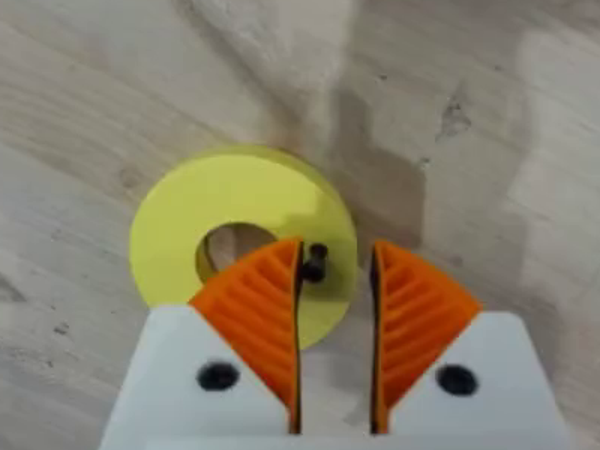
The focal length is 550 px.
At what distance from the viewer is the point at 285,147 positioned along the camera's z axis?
212 millimetres

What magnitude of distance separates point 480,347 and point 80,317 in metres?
0.179

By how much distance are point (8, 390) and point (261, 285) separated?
172 millimetres

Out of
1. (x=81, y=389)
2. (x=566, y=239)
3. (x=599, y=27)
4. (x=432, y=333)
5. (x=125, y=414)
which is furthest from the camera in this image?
(x=81, y=389)

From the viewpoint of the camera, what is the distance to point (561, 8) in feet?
0.608

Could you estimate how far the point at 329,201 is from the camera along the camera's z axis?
0.662 ft

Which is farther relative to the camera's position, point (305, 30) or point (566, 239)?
point (566, 239)

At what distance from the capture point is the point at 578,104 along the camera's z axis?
0.647 ft

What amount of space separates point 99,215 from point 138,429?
0.120 m

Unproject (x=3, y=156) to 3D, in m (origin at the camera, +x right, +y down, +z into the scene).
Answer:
(-0.117, -0.027, 0.222)

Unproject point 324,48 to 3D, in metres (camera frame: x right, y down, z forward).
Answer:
(0.009, -0.063, 0.196)

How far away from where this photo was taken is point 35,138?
0.218 metres

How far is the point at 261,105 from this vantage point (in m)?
0.206

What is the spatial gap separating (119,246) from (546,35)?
185 millimetres

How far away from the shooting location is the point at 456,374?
141 millimetres

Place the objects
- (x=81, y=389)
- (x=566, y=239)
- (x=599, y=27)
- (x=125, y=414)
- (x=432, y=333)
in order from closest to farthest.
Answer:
(x=125, y=414)
(x=432, y=333)
(x=599, y=27)
(x=566, y=239)
(x=81, y=389)

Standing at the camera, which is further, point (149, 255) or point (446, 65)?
point (149, 255)

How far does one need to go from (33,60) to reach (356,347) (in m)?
0.173

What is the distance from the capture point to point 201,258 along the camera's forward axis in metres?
0.221

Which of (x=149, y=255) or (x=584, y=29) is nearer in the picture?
(x=584, y=29)

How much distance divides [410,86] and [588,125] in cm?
6.8

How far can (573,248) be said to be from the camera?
0.219 m

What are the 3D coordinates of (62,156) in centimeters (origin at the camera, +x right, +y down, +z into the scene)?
(-9.4, -2.7, 22.0)
